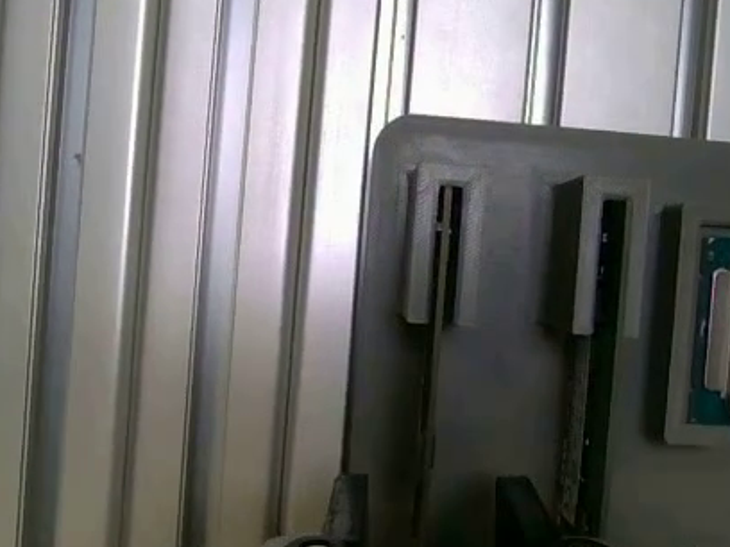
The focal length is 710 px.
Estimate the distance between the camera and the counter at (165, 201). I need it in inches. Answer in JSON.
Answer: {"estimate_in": 7.2}
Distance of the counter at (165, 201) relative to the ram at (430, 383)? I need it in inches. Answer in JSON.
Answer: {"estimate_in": 3.2}
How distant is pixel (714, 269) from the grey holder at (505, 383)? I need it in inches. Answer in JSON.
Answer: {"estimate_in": 2.2}
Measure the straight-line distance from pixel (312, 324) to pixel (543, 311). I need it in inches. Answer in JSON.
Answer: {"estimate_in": 2.3}
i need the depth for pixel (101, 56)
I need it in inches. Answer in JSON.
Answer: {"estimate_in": 7.2}
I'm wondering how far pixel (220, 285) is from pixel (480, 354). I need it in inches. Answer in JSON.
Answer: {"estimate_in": 2.7}
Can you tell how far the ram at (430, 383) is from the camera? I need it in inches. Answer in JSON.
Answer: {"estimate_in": 6.3}
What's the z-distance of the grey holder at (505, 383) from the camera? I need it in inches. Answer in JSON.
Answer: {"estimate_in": 6.9}
